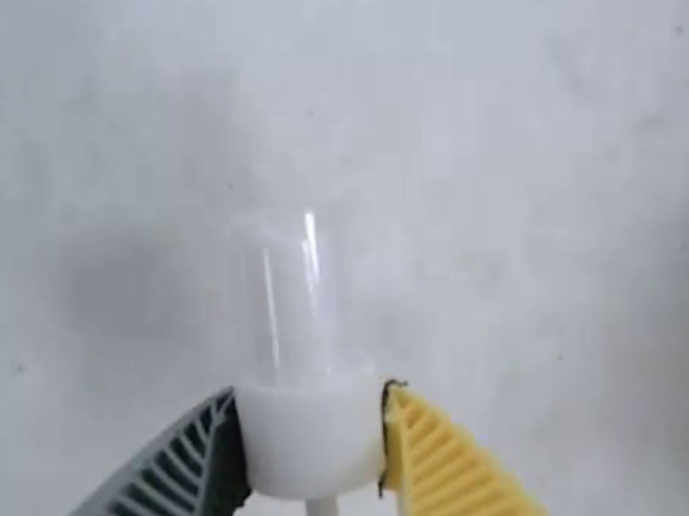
Which of the two, the point at (225,420) or the point at (571,361), is further from the camera?
the point at (571,361)

Which of the two, the point at (16,23) or the point at (119,515), is further from the camera?
the point at (16,23)

How much distance lies between the point at (328,31) and the point at (546,367), point to point? I need it in inches.
about 3.3 in

